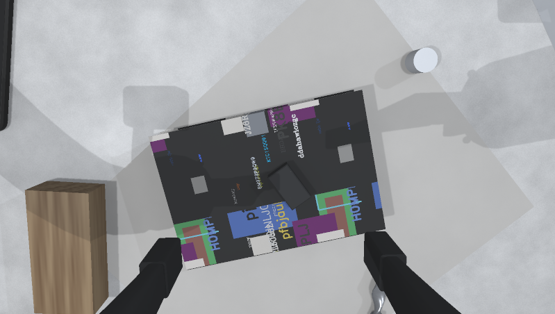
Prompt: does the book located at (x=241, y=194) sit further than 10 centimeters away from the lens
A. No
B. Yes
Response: B.

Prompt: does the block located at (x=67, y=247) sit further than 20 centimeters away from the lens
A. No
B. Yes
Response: B.

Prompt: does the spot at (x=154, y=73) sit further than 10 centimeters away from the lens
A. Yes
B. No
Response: A.

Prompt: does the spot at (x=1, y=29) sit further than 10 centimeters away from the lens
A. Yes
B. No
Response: A.

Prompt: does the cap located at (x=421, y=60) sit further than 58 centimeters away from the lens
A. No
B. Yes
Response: A.

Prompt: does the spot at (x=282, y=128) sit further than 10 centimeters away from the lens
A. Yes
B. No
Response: A.

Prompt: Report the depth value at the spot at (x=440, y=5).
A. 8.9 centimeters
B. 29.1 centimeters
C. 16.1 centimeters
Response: B.

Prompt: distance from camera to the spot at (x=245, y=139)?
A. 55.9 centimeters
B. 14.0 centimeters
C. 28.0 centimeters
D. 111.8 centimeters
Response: C.

